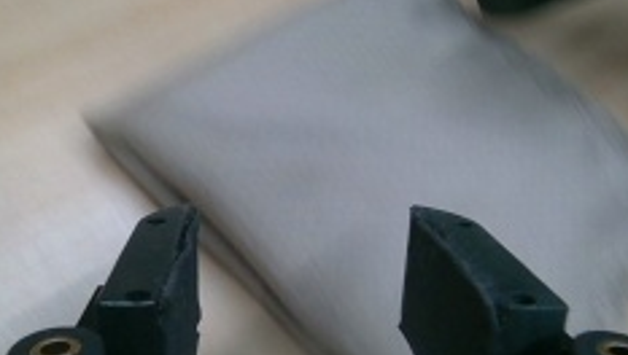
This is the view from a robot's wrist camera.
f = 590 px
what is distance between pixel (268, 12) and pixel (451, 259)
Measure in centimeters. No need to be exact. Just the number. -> 13
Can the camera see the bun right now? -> no
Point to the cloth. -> (375, 141)
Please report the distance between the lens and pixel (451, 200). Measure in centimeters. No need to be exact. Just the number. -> 16
